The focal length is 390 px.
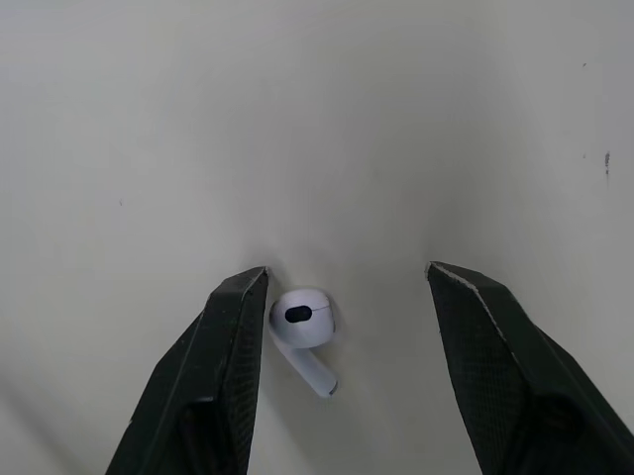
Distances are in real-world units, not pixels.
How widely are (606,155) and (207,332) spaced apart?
0.107 metres

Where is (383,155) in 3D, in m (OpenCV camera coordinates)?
(0.016, -0.021, 0.096)

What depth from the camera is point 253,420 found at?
8.5cm

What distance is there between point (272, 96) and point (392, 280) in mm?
56

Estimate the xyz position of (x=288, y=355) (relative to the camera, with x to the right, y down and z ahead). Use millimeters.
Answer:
(-8, 31, 103)

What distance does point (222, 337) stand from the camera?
0.070 metres

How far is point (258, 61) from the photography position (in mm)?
89

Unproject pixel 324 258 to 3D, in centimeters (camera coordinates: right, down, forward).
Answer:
(0.1, 0.5, 10.1)

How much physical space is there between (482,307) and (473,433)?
0.089 feet

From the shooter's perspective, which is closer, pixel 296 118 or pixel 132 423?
pixel 132 423

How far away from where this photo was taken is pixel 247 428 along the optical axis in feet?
0.254

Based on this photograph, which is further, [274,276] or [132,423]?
[274,276]

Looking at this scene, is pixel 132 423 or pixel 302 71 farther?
pixel 302 71

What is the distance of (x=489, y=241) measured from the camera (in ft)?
0.333

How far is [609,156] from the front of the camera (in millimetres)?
100

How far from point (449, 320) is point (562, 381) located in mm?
32

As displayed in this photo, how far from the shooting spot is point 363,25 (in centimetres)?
8.9

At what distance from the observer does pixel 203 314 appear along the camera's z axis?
80mm

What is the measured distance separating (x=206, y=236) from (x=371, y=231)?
0.042 meters

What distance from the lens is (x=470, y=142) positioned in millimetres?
96

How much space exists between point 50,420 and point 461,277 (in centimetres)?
11.5
